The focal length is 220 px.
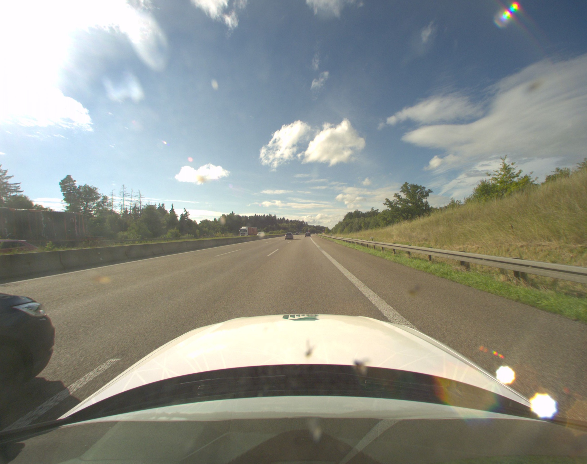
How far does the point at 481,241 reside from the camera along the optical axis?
10401 mm

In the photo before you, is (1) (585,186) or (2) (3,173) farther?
(2) (3,173)

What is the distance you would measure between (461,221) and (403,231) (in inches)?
258

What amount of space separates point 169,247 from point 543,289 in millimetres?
20583

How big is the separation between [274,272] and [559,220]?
10.0 m

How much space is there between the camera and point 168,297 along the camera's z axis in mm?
5162

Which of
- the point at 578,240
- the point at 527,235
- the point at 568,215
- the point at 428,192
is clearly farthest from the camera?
the point at 428,192

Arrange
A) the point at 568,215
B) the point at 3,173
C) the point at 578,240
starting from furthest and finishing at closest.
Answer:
the point at 3,173 → the point at 568,215 → the point at 578,240

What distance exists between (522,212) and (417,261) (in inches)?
171

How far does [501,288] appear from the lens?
519cm

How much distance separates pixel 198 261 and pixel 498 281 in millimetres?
12271

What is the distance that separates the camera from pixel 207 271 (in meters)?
8.85

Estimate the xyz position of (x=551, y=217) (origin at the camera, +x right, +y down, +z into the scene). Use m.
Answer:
(8.98, -0.46, 7.79)

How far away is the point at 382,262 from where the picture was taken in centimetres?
1048

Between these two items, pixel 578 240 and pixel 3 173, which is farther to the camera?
pixel 3 173

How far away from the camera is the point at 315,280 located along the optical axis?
6866 millimetres

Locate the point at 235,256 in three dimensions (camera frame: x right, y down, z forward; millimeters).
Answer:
(-4019, 1657, 14272)

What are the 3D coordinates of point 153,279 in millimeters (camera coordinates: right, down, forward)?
(-4736, 1574, 7235)

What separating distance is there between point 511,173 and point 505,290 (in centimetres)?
1425

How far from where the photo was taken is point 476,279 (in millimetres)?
6075

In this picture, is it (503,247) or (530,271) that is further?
(503,247)

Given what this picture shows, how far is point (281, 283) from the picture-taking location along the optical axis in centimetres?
641

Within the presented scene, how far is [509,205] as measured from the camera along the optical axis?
38.8 feet
